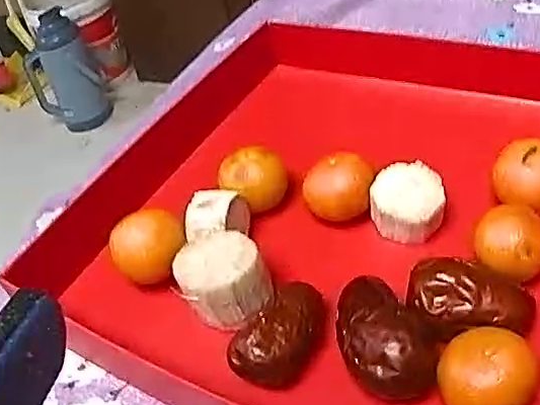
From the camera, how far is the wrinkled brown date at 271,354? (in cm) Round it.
Roughly 21 cm.
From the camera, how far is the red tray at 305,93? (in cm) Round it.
Roughly 38 cm.
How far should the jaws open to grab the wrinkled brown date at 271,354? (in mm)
I'd say 25 mm.
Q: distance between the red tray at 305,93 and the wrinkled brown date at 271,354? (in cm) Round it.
Roughly 19 cm in a straight line.
